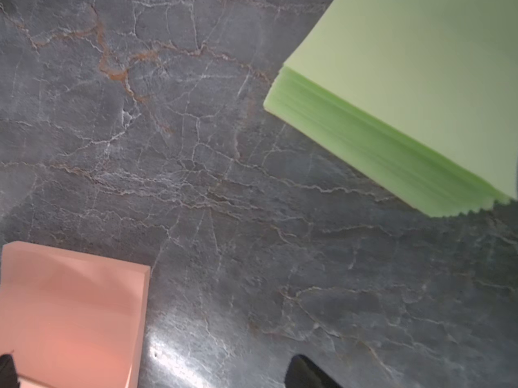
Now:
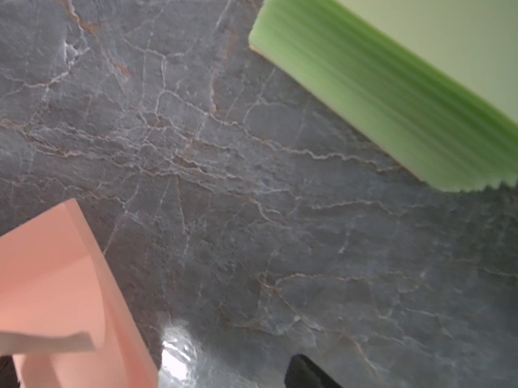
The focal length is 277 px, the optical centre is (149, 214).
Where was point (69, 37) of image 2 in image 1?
[125, 106]
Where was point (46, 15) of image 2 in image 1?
[109, 92]
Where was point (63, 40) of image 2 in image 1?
[121, 108]
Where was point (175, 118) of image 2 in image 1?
[207, 163]
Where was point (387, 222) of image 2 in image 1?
[388, 243]
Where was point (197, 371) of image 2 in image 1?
[232, 372]
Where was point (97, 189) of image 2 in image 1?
[146, 220]
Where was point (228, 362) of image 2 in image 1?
[259, 365]
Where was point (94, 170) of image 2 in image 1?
[144, 205]
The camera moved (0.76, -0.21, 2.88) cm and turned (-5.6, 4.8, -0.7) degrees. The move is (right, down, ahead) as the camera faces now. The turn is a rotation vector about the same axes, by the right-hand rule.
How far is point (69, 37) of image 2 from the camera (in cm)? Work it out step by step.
In image 1: (125, 106)
Lens distortion: small, but non-square pixels can throw off triangulation
Depth by eye ≈ 10.5 cm
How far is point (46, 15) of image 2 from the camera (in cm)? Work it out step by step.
In image 1: (109, 92)
Lens distortion: small, but non-square pixels can throw off triangulation
Depth by eye ≈ 10.5 cm
